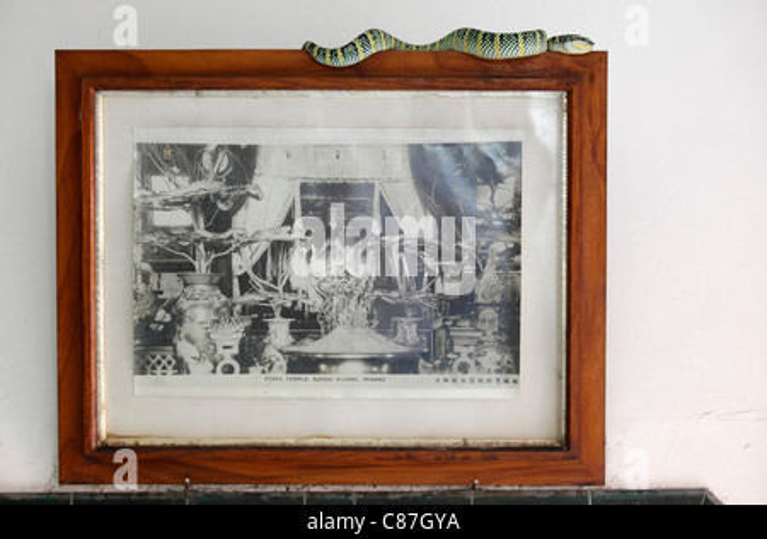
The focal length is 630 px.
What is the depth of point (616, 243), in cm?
54.4
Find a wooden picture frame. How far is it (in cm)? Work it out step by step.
Location: (317, 77)
Opposite edges: (57, 236), (604, 292)
Size in the image = sqrt((604 - 57)^2 + (292 - 236)^2) = 550 px
True size: about 45.0 cm
Distance from the camera = focal length * true size / size in the image = 630 * 45.0 / 550 = 51.5 cm
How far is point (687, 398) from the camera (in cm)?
54.9
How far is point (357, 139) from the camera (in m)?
0.524
